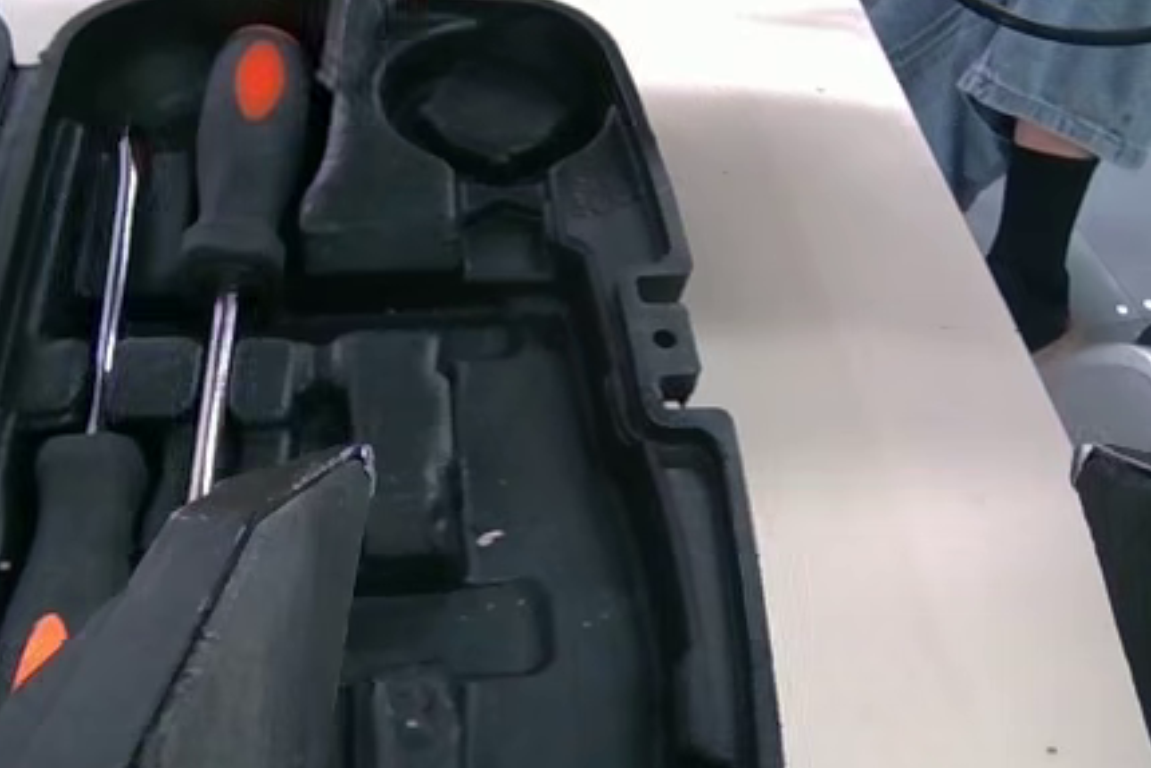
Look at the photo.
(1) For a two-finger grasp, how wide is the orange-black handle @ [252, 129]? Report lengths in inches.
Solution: Looks like 0.9 in.
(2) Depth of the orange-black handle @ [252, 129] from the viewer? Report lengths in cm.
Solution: It's roughly 24.4 cm from the lens.
